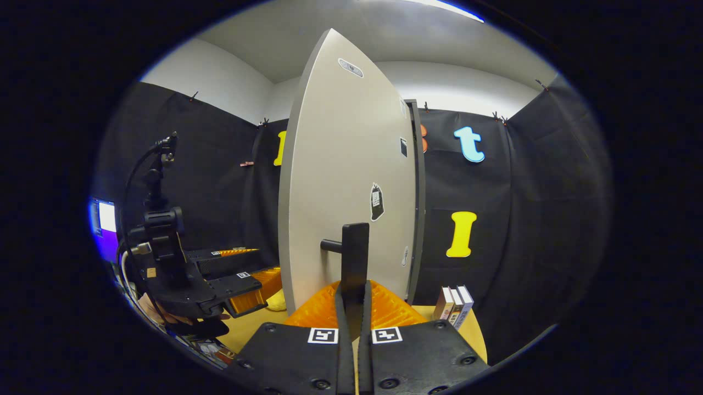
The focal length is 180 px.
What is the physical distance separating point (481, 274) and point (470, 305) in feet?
2.139

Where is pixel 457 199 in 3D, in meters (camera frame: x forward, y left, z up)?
(0.901, -0.616, 0.012)

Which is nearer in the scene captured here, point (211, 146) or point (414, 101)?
point (414, 101)

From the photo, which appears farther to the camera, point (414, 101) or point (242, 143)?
point (242, 143)

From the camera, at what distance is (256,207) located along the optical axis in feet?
3.850

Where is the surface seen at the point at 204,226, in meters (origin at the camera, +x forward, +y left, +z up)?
(0.854, 0.992, -0.186)

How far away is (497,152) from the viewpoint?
2.799 feet

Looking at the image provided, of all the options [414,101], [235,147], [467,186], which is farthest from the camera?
[235,147]

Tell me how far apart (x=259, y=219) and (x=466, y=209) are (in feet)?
4.488

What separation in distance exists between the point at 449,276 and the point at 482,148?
95.7 cm

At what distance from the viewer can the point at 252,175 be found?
125.8cm

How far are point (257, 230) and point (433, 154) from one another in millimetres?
1323

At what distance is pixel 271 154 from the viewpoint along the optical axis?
1259 millimetres

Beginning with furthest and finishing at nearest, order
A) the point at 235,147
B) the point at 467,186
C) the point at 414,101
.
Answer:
1. the point at 235,147
2. the point at 467,186
3. the point at 414,101

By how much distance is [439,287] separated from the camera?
85.3cm

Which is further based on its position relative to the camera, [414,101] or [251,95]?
[251,95]

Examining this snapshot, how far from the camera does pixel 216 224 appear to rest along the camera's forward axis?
945 millimetres

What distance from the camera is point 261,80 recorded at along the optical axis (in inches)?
63.64

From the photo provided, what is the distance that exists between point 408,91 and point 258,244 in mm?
1839

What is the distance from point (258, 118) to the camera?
160.0 cm

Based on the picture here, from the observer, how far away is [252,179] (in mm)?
1250

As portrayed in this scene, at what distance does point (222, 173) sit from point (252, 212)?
438 millimetres

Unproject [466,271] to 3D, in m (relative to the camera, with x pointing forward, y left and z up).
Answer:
(0.816, -0.682, -0.472)
